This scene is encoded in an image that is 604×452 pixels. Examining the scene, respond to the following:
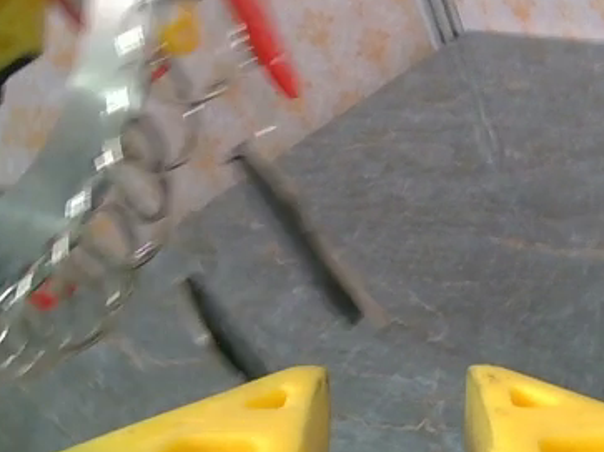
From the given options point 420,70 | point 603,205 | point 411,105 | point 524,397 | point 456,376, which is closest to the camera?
point 524,397

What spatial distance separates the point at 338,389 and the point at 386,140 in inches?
13.36

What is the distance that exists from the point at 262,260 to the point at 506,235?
23.6cm

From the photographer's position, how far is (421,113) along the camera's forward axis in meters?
0.730

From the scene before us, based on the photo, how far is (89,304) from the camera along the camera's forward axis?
146mm

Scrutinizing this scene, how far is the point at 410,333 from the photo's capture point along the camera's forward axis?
1.524 ft

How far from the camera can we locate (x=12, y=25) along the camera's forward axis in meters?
0.212

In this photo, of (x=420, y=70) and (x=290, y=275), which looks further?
(x=420, y=70)

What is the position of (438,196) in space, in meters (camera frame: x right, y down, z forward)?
(0.124, -0.026, 0.585)

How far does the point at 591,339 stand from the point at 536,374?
0.134 feet

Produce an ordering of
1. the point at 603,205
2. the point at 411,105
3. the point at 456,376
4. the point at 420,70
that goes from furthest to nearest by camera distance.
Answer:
the point at 420,70
the point at 411,105
the point at 603,205
the point at 456,376

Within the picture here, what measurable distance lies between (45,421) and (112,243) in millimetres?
492

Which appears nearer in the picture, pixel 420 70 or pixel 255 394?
pixel 255 394

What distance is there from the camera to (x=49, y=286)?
14.4 centimetres

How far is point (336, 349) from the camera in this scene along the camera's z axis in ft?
1.598

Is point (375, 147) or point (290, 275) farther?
point (375, 147)

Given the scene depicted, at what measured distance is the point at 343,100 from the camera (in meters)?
0.900

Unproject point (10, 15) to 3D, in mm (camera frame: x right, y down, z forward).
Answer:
(-89, -65, 207)

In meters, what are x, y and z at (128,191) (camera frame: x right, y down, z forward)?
(-0.033, -0.007, 0.133)

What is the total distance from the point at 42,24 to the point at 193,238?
51.4 cm

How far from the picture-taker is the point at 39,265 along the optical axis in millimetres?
145

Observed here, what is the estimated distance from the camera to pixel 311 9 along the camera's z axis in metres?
0.837

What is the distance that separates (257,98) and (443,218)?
1.218 feet
